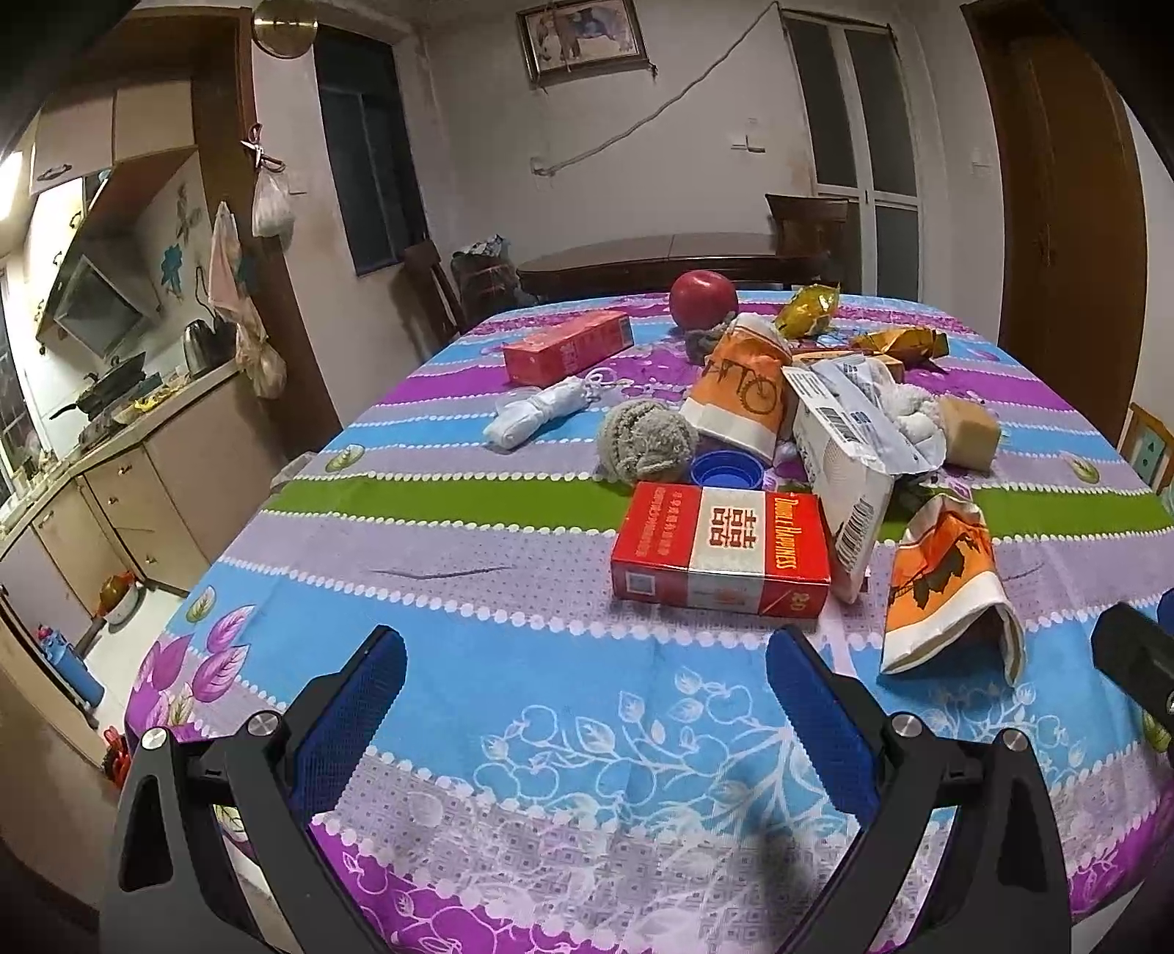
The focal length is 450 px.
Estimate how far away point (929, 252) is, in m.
1.513
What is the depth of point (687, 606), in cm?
16.8
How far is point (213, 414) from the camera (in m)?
1.026
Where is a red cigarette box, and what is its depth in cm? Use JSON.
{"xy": [723, 547], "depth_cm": 16.4}
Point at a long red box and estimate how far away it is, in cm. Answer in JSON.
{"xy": [569, 346], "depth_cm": 38.2}
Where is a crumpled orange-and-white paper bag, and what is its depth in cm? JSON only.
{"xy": [947, 588], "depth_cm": 12.0}
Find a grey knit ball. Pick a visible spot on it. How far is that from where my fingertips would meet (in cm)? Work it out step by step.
Where the fingertips would meet: at (584, 615), depth ≈ 13.1 cm
Grey knit ball: at (646, 441), depth ≈ 22.2 cm
Forward = object depth - fingertip depth = 22.2 - 13.1 = 9.1 cm
Right of the fingertips ≈ 3.1 cm
Down from the fingertips ≈ -6.3 cm
Distance = sqrt(forward^2 + right^2 + down^2) = sqrt(9.1^2 + 3.1^2 + (-6.3)^2) = 11.5 cm
